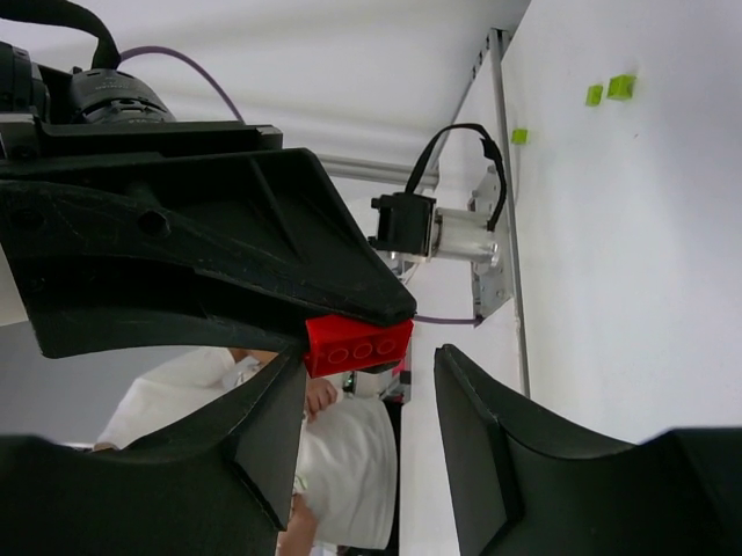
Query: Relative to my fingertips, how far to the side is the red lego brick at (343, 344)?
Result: left by 0.008 metres
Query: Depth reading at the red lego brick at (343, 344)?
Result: 0.133 metres
